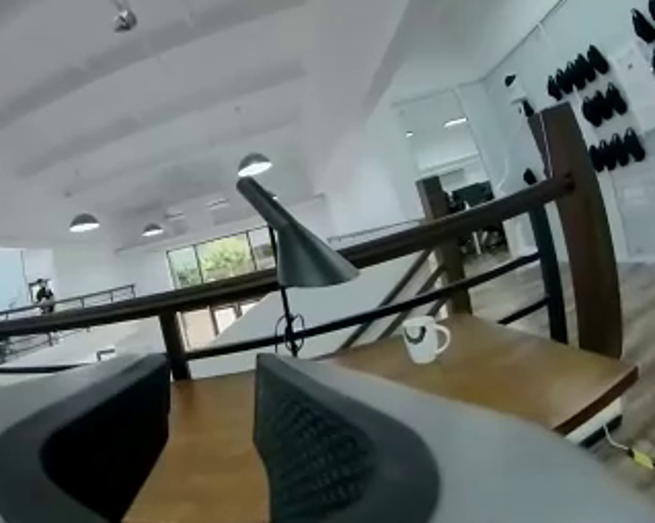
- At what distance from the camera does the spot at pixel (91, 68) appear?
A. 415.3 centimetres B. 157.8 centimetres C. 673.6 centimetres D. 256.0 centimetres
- D. 256.0 centimetres
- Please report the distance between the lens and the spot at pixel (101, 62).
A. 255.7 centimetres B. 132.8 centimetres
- A. 255.7 centimetres
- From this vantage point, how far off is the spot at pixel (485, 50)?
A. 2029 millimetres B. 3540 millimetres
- B. 3540 millimetres
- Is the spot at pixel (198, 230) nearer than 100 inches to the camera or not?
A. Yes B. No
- B. No
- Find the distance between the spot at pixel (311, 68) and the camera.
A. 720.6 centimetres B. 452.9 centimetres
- B. 452.9 centimetres
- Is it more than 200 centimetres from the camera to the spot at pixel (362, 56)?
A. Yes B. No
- A. Yes
